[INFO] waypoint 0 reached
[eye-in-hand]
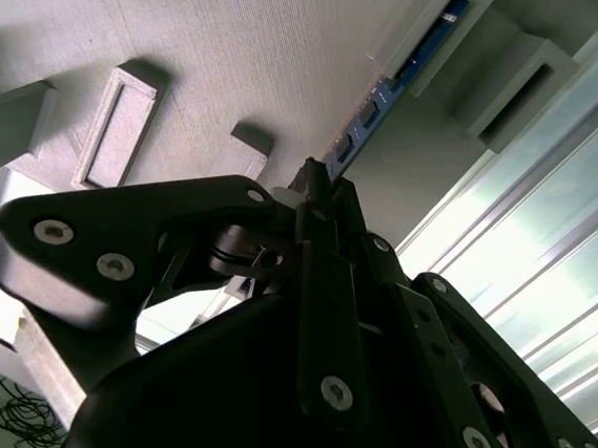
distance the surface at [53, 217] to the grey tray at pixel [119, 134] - 9.7 centimeters
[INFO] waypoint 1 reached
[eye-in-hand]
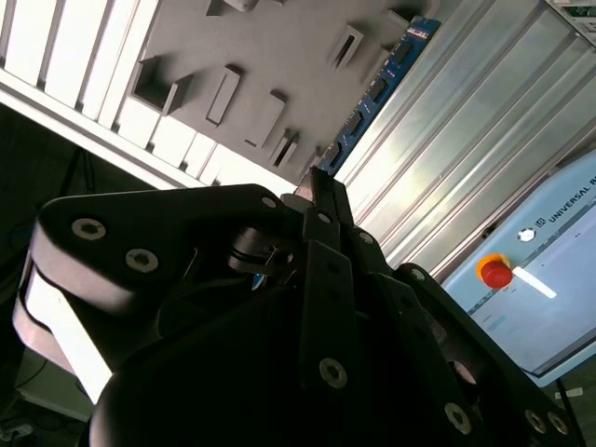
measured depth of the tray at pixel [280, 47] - 33.1 centimeters
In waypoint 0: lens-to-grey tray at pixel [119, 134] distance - 16.1 centimeters
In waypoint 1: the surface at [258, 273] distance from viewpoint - 11.1 centimeters
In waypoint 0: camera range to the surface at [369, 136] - 14.3 centimeters
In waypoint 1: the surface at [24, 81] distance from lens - 36.9 centimeters
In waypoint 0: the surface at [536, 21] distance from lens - 14.2 centimeters
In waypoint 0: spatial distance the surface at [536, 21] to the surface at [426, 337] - 12.3 centimeters
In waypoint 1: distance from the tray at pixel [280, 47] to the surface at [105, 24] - 16.4 centimeters
